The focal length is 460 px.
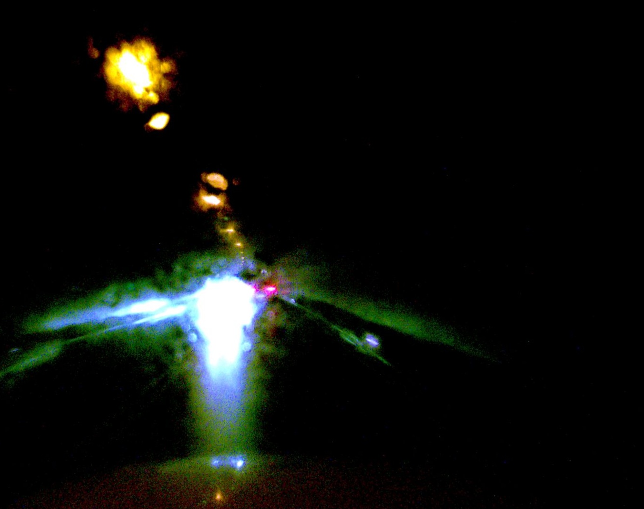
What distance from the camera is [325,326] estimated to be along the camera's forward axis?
1485cm

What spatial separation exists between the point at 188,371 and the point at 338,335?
17.4 feet

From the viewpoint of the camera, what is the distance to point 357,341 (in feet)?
33.4

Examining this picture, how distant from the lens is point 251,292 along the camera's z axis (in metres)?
29.3

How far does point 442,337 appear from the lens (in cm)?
936

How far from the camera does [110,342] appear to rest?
6031mm

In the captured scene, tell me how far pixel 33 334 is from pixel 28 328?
0.08 m

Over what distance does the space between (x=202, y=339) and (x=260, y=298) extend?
17537mm

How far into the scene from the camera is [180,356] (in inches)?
361

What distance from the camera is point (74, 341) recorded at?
5.43 metres

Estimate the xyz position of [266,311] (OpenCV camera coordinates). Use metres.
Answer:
(-3.50, 3.59, 29.25)

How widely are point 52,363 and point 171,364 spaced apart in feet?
12.3

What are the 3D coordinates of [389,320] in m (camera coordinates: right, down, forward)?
(1.87, 1.83, 13.17)

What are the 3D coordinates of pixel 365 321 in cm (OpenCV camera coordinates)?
(136, 210, 1486)

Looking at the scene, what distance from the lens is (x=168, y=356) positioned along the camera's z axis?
338 inches

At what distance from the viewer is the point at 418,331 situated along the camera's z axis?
10742mm

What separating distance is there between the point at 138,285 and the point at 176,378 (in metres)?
18.0
